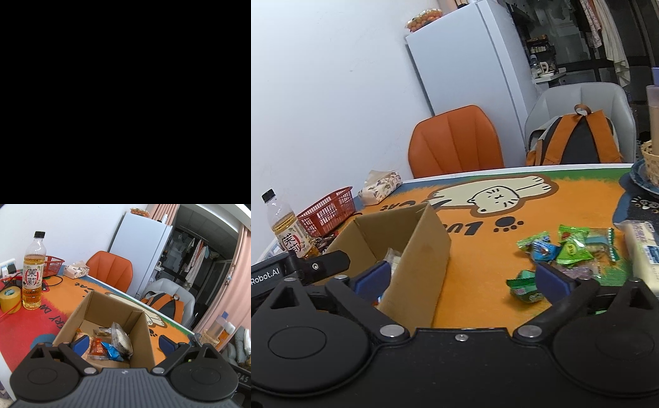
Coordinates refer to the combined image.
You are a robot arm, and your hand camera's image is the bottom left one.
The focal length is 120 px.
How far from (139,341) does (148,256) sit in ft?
3.480

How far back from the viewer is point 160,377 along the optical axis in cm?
5.3

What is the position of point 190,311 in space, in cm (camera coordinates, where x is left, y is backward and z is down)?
(-54.0, -84.2, 1.9)

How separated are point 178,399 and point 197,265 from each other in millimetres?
2787

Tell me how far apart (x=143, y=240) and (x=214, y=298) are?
1321mm

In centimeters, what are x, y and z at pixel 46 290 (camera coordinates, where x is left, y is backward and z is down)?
(31.1, -38.8, -7.3)

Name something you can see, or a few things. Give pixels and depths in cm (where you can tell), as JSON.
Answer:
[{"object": "clear pouch", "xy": [120, 337]}, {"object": "red packet", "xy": [98, 349], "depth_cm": 23.1}, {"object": "cardboard box", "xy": [139, 329], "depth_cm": 28.5}, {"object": "blue wrapper", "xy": [113, 350], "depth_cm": 24.0}]

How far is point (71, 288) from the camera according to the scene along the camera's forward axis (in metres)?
0.481

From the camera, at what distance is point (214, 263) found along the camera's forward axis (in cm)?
234.7

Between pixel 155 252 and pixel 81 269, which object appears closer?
pixel 81 269

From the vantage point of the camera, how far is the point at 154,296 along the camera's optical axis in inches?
36.39

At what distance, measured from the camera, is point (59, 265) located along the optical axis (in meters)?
0.520

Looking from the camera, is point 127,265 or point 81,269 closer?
point 81,269

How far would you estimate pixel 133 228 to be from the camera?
3.379ft

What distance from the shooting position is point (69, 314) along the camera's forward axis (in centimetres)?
33.7

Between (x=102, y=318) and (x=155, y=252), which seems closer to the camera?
(x=102, y=318)

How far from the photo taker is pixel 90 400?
3.7 cm

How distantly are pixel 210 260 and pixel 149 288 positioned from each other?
2.844 metres
